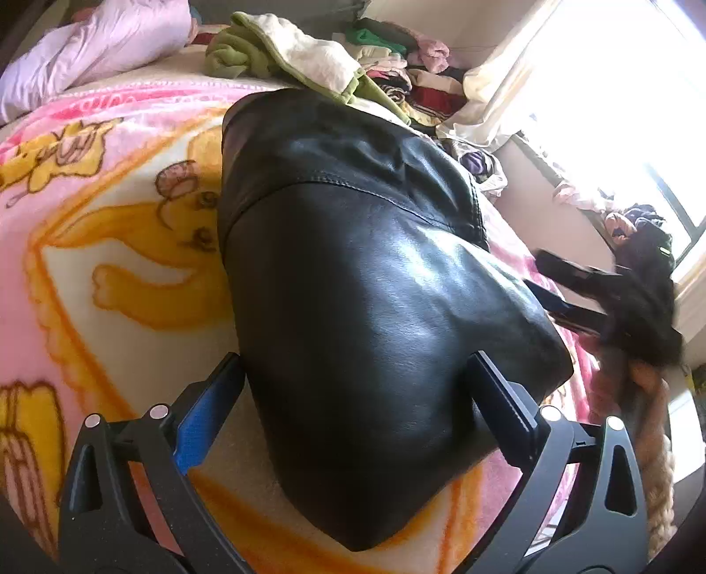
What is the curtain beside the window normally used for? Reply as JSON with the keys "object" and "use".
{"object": "curtain", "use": "covering a window to block light and give privacy"}

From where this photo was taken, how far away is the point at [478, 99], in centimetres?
Around 137.1 cm.

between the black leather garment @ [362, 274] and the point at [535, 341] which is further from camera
The point at [535, 341] is further away.

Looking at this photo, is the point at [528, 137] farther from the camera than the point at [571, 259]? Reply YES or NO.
YES.

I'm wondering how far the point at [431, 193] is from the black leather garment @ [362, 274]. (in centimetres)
About 9.6 cm.

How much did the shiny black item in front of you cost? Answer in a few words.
Can't tell from the photo.

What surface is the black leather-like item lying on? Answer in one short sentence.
It is lying on a bed covered with a pink and orange cartoon-patterned blanket.

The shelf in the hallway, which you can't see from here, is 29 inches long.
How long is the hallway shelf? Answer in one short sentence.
The hallway shelf is 29 inches long.

